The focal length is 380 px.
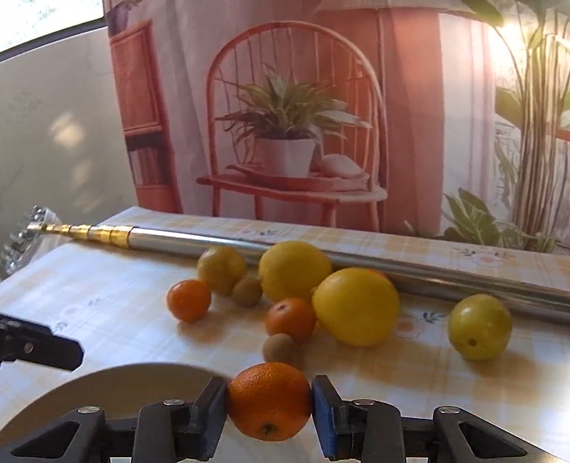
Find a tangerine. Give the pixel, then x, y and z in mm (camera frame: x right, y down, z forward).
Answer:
(269, 401), at (-4, 52, 112)

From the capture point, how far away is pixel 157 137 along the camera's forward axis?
3.199 feet

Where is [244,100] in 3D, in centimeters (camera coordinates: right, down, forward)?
(-8.4, -28.8, 81.6)

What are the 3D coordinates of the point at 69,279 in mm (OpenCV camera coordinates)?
(-265, 52, 427)

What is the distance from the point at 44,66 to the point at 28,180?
1.361 feet

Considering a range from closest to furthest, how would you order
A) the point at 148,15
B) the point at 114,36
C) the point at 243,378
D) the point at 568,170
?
the point at 243,378
the point at 568,170
the point at 148,15
the point at 114,36

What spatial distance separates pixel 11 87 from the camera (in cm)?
106.4

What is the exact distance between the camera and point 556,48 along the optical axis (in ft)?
1.55

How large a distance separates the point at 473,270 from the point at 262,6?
2.122ft

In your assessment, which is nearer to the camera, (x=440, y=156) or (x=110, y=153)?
(x=440, y=156)

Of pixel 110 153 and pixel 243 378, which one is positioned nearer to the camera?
pixel 243 378

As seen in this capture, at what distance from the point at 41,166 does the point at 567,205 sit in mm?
1499

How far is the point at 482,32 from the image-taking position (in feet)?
1.76

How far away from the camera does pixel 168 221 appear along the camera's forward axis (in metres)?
0.59

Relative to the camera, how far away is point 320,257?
1.062 ft

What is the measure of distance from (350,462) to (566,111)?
2.087ft

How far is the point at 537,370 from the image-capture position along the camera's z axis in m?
0.23

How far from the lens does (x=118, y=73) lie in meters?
0.95
